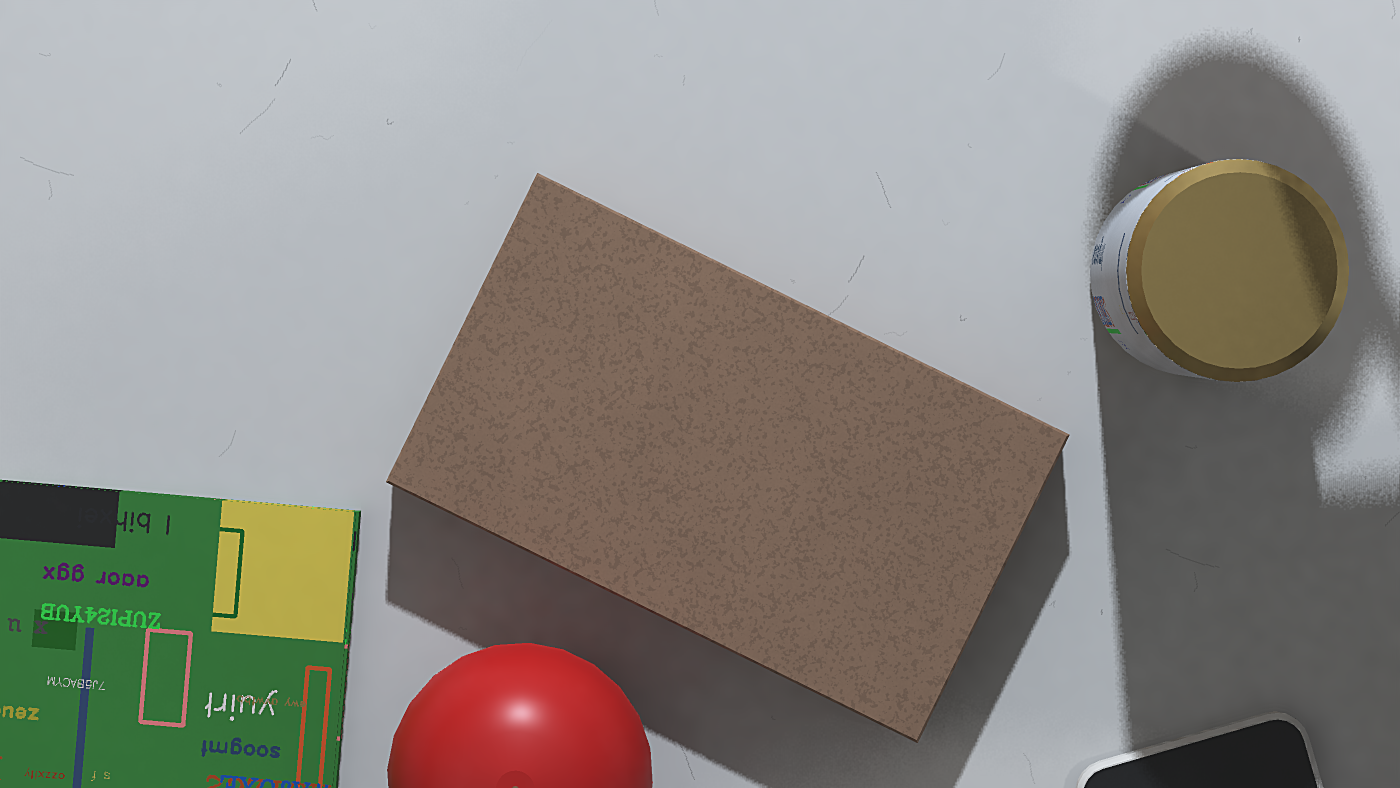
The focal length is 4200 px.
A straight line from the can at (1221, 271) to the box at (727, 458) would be 0.18m long.
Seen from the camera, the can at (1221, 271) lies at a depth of 1.24m.
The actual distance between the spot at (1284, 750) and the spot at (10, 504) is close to 0.42m.
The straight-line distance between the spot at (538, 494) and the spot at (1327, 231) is 0.27m.
